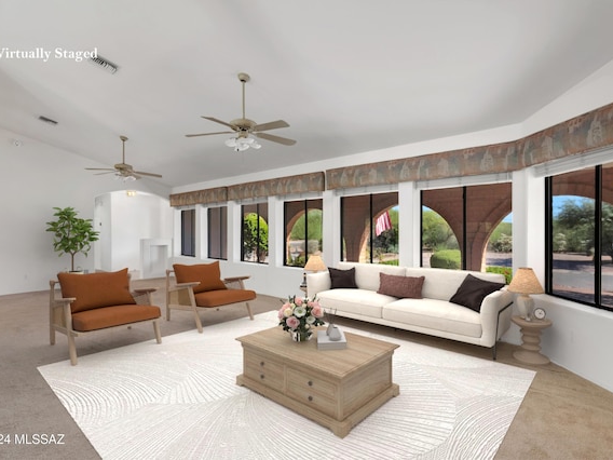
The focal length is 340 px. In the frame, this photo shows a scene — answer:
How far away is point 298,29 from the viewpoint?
313 cm

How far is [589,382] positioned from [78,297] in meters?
5.34

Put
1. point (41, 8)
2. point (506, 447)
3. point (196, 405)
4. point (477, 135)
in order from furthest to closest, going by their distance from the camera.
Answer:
1. point (477, 135)
2. point (41, 8)
3. point (196, 405)
4. point (506, 447)

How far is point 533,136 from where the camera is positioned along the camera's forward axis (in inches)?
147

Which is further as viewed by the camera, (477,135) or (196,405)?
(477,135)

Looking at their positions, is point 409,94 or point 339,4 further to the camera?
point 409,94

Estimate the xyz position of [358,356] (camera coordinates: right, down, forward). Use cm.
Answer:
(41, 98, 258)

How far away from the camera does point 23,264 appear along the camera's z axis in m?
8.06

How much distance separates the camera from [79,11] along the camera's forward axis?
3540mm

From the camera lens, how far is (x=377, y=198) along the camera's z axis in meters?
5.87

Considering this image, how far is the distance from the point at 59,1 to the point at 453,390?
208 inches

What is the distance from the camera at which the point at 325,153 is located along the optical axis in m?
6.00

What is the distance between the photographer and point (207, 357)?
12.2 feet

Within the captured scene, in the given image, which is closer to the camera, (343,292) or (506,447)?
(506,447)

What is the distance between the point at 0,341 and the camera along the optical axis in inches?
173

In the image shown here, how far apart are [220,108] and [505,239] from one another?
16.3 ft

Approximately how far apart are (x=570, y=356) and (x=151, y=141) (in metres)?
7.36

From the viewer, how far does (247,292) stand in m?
5.30

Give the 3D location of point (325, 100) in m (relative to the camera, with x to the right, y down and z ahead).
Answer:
(0.25, -1.66, 4.32)

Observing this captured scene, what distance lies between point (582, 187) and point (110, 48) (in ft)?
18.3

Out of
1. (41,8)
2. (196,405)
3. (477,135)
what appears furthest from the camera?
(477,135)

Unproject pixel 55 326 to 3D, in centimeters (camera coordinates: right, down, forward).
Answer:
(-287, 111, 396)

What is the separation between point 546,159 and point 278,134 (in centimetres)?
367
